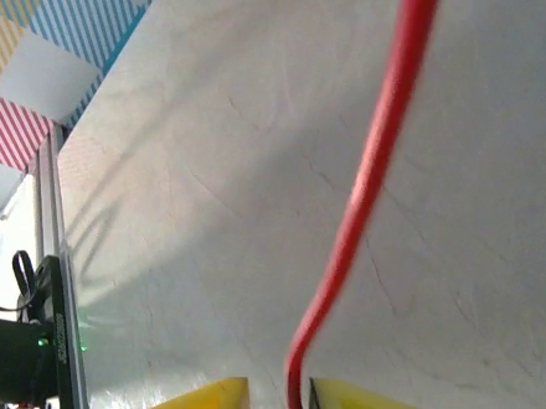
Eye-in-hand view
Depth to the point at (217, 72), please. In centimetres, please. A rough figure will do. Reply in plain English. Measured from the camera, the point at (217, 72) is 35 centimetres away.
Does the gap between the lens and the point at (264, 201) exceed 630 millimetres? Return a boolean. False
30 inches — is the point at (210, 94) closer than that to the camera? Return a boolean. True
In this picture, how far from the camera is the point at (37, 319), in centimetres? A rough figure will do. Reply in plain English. The range from the camera to the point at (37, 319) is 41 centimetres.
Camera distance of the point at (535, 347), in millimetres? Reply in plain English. The z-distance from the camera to the point at (535, 347) is 150 millimetres.
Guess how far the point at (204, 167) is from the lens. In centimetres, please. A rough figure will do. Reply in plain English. Seen from the camera, the point at (204, 167) lies at a depth of 32 centimetres.
